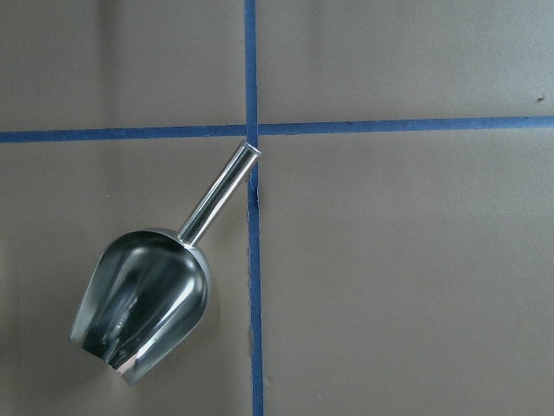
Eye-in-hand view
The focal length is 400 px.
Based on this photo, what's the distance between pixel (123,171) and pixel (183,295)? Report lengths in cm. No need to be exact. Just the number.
13
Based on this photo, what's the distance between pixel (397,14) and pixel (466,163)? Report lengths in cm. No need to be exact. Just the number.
15
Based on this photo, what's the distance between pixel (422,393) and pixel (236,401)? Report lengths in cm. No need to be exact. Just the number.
17
